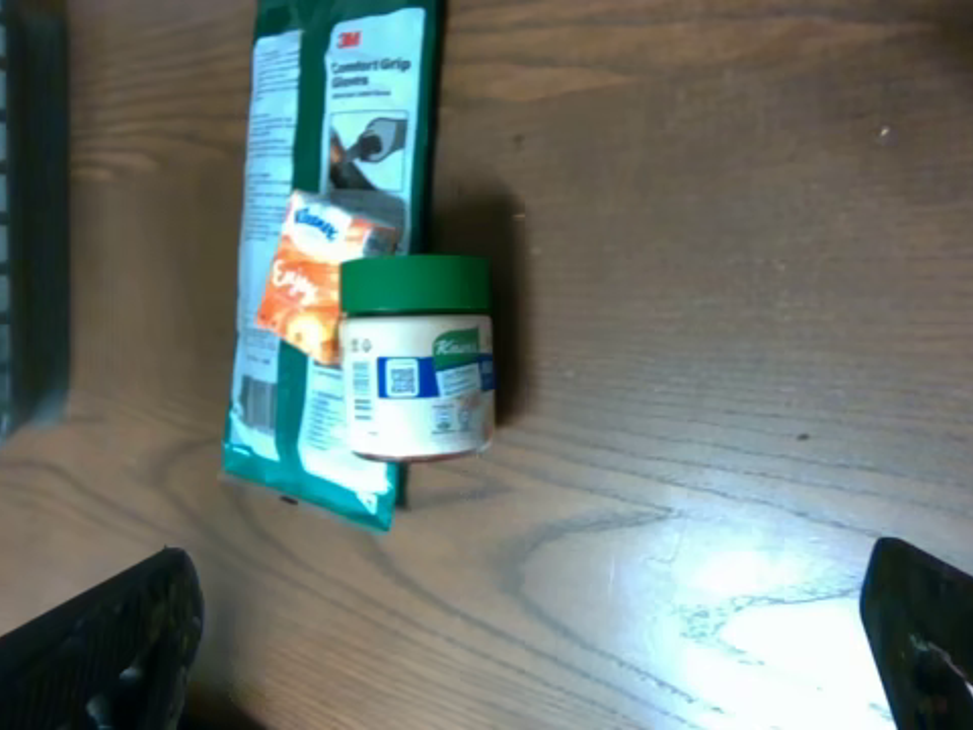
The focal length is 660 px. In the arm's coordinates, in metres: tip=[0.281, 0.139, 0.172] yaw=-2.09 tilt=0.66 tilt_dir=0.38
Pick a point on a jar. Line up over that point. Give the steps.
Jar: pixel (414, 297)
Going straight down, the gripper lands at: (769, 437)
Offset right in the image ≈ -0.124 m
Offset up in the image ≈ 0.054 m
Image right, in the arm's axes = (cos(yaw), sin(yaw)) = (cos(-2.09), sin(-2.09)) = (-0.496, -0.868)
Image up, in the arm's axes = (-sin(yaw), cos(yaw)) = (0.868, -0.496)
Move = offset right * image right + offset up * image up = -0.124 * (-0.496, -0.868) + 0.054 * (0.868, -0.496) = (0.108, 0.081) m
Target = tip + move = (0.281, 0.139) + (0.108, 0.081) = (0.389, 0.220) m
Length of the move = sqrt(0.108^2 + 0.081^2) = 0.135 m
Already lined up (within 0.02 m)? 0.135 >= 0.02, so no
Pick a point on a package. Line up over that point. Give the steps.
Package: pixel (343, 74)
Going straight down, the gripper lands at: (769, 437)
Offset right in the image ≈ -0.205 m
Offset up in the image ≈ 0.172 m
Image right, in the arm's axes = (cos(yaw), sin(yaw)) = (cos(-2.09), sin(-2.09)) = (-0.496, -0.868)
Image up, in the arm's axes = (-sin(yaw), cos(yaw)) = (0.868, -0.496)
Move = offset right * image right + offset up * image up = -0.205 * (-0.496, -0.868) + 0.172 * (0.868, -0.496) = (0.251, 0.093) m
Target = tip + move = (0.281, 0.139) + (0.251, 0.093) = (0.532, 0.232) m
Length of the move = sqrt(0.251^2 + 0.093^2) = 0.268 m
Already lined up (within 0.02 m)? 0.268 >= 0.02, so no
